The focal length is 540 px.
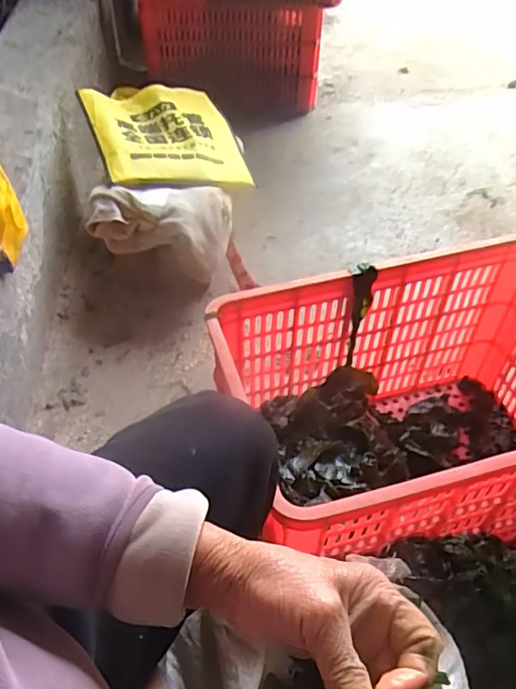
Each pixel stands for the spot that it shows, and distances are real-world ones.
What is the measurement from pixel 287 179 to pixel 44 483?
131.4 cm

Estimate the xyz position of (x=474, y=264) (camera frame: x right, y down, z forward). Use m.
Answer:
(0.317, -0.104, 0.858)

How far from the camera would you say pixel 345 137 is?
1712 millimetres

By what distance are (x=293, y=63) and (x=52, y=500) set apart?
1789 mm

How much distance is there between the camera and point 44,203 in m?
1.089

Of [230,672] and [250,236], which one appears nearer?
[230,672]

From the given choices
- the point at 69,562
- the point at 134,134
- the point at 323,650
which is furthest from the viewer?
the point at 134,134

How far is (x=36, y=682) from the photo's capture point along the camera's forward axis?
237 mm

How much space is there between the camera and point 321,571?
264 millimetres

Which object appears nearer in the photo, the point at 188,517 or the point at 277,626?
the point at 277,626

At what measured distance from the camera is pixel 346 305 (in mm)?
820

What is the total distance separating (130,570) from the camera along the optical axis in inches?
10.89

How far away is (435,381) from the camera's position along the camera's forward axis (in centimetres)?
102.6

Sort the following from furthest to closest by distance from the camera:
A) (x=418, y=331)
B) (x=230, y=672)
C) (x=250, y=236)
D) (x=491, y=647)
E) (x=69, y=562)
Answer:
1. (x=250, y=236)
2. (x=418, y=331)
3. (x=491, y=647)
4. (x=230, y=672)
5. (x=69, y=562)

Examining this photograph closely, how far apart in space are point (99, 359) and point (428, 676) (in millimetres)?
906

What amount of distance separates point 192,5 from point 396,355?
1.185 meters

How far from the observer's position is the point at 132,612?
0.293 metres

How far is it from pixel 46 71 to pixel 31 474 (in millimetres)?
1300

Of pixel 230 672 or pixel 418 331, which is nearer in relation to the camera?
pixel 230 672

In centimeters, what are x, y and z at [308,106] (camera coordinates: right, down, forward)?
(14.5, -67.3, 181.1)

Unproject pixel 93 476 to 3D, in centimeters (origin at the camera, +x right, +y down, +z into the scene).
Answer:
(-9.5, 7.8, 29.8)

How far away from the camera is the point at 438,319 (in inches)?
36.06

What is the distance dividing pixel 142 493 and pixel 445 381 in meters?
0.839
